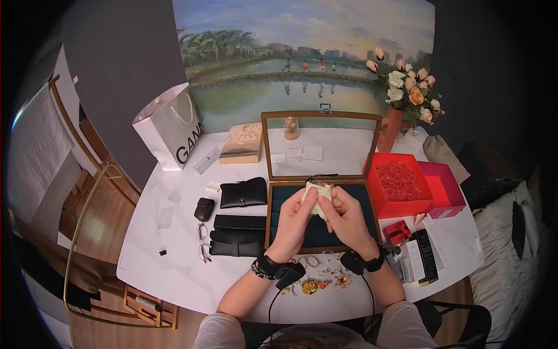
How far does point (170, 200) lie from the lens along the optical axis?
2.113ft

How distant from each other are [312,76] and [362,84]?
0.24 metres

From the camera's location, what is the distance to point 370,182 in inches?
22.39

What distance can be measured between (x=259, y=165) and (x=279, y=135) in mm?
227

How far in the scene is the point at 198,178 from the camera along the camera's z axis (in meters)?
0.70

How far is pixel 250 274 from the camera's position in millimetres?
347

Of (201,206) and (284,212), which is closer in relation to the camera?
(284,212)

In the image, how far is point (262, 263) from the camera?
318 mm

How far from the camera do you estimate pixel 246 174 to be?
2.258 feet

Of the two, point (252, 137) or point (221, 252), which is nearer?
point (221, 252)

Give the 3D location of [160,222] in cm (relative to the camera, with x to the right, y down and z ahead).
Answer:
(-48.2, 15.8, 58.3)

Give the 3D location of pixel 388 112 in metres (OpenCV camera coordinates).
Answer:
(0.449, -0.291, 0.602)

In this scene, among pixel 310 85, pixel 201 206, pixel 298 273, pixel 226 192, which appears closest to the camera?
pixel 298 273

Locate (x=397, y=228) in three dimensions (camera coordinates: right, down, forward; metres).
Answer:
(0.380, 0.148, 0.478)

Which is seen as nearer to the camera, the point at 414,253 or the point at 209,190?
the point at 414,253

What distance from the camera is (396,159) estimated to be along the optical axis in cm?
61.6

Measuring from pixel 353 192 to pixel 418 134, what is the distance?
60.0 cm

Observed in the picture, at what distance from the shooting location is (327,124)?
863mm

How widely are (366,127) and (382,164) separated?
327mm

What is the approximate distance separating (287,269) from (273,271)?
0.03 metres

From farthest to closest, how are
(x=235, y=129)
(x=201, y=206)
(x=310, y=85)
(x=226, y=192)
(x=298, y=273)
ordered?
(x=235, y=129) → (x=310, y=85) → (x=226, y=192) → (x=201, y=206) → (x=298, y=273)

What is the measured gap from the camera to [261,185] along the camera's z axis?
0.64 metres

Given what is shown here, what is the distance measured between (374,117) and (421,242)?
423mm
